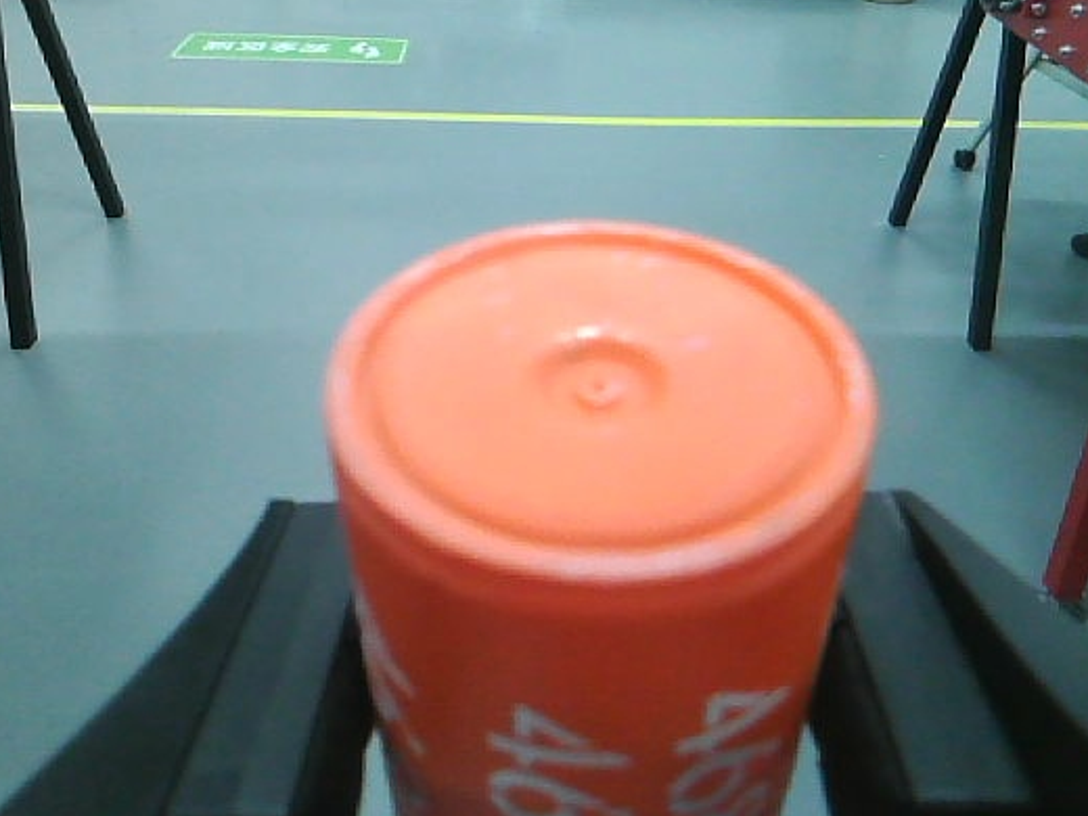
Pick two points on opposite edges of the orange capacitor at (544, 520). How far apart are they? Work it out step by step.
Real size ≈ 3.8 cm
Edge pixels: (346, 520), (854, 520)
Size in the image = 854 - 346 = 508 px
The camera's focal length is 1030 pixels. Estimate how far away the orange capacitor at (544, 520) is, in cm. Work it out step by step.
Depth = focal length × real size / size in the image = 1030 × 3.8 / 508 = 7.7 cm
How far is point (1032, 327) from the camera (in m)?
2.158
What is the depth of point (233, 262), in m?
2.290
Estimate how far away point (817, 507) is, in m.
0.074
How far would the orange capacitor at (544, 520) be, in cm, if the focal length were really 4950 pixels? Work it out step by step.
Depth = focal length × real size / size in the image = 4950 × 3.8 / 508 = 37.0 cm
